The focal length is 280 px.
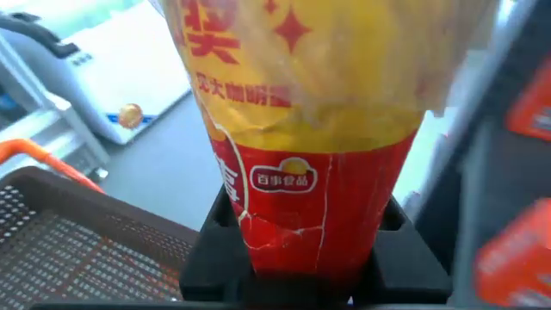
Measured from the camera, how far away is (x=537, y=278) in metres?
0.194

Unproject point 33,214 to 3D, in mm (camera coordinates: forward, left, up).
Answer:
(475, 413, -96)

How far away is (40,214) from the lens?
1.573 feet

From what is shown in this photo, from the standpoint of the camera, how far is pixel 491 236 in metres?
0.297

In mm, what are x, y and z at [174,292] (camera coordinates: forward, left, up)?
(384, 138, -183)

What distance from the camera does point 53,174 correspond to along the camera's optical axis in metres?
0.449

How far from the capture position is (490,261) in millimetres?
231

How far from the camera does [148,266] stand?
411 millimetres

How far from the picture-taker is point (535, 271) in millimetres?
193

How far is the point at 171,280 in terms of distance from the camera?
0.397 metres
